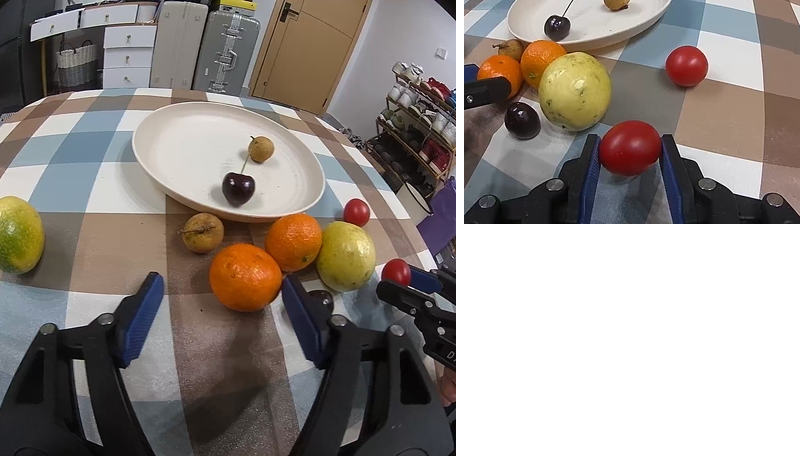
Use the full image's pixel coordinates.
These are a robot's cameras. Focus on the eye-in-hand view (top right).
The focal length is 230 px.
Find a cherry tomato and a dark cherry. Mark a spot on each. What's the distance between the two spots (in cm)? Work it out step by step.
Cherry tomato: pixel (686, 66), depth ~ 18.8 cm
Dark cherry: pixel (557, 26), depth ~ 25.0 cm
Offset across the image ~ 14.1 cm
Depth offset = 25.0 - 18.8 = 6.2 cm
Straight-line distance = sqrt(offset across the image**2 + depth offset**2) = sqrt(14.1**2 + 6.2**2) = 15.4 cm
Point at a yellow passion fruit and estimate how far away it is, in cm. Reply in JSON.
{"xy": [574, 91], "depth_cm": 15.1}
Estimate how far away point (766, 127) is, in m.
0.171
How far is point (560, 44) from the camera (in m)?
0.215
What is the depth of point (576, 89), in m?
0.152
